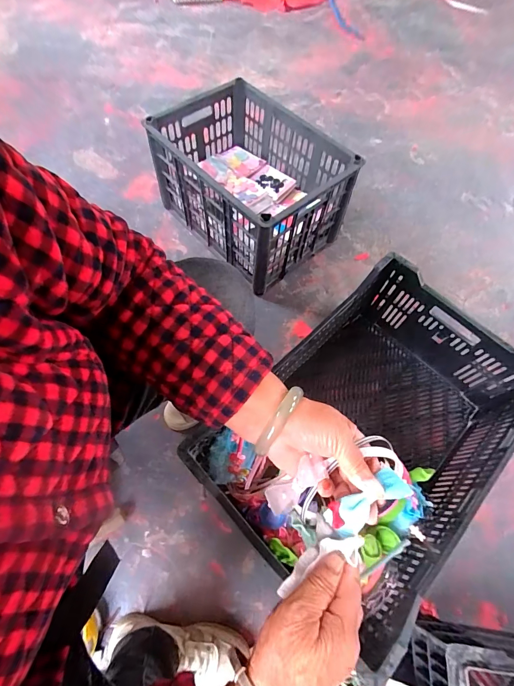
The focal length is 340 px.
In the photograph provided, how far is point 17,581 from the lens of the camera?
8.02 inches

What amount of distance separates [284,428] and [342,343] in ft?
2.207

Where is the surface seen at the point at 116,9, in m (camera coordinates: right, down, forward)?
(-0.779, -1.848, 1.806)

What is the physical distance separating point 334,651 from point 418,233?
1.098 m

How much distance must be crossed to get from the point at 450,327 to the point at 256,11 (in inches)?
84.88

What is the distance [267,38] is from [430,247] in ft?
4.788

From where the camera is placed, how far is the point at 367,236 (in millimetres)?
1068

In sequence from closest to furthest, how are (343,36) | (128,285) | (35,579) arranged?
1. (35,579)
2. (128,285)
3. (343,36)

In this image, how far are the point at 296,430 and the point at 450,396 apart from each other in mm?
686

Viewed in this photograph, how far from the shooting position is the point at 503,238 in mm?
1077

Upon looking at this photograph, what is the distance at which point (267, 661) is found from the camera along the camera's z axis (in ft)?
0.739

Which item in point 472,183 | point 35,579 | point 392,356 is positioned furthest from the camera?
point 472,183

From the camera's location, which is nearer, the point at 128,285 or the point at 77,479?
the point at 77,479

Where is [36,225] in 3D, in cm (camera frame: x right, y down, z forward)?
(-14.0, -7.5, 20.9)

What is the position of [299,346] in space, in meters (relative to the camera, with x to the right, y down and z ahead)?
(0.084, 0.006, 0.671)

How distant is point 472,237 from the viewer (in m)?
1.069

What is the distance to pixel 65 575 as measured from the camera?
25.0 centimetres

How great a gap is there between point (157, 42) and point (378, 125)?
139.2 centimetres

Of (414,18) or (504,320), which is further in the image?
(414,18)

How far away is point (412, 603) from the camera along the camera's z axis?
0.504m

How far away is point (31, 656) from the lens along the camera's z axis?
0.742ft

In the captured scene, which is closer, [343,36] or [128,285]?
[128,285]

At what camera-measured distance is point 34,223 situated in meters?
0.207
